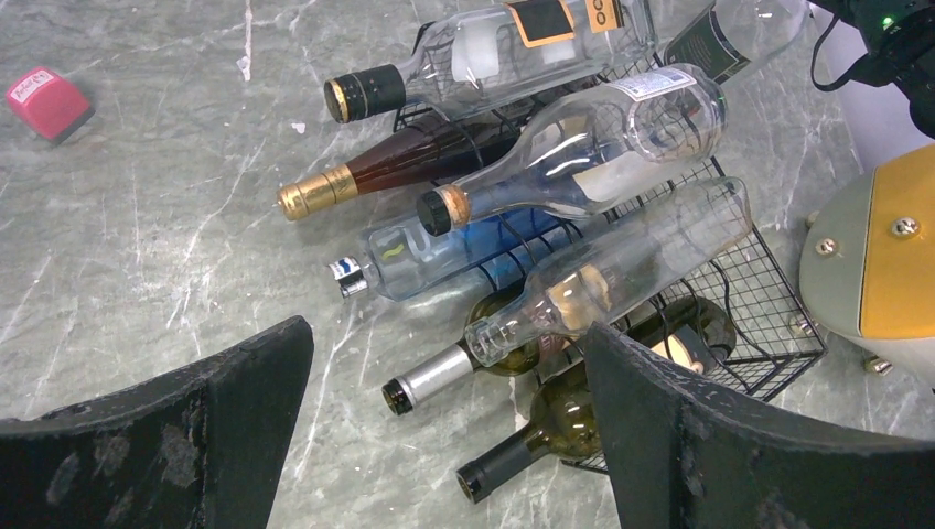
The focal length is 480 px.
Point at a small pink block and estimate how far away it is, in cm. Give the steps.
Position in the image: (46, 101)
Opposite edges: (27, 125), (71, 81)
Span in the image = √((71 − 27)² + (125 − 81)²) = 62 px
Actual span ≈ 4.6 cm
Distance from the camera = focal length × actual span / span in the image = 480 × 4.6 / 62 = 35.6 cm
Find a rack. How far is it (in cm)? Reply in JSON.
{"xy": [771, 319], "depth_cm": 57.1}
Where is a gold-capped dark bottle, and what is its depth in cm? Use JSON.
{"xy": [376, 176], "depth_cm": 41.1}
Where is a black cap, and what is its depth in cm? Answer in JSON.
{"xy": [498, 466], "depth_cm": 37.5}
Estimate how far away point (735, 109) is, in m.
0.64
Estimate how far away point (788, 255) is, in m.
0.61
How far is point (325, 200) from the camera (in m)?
0.40
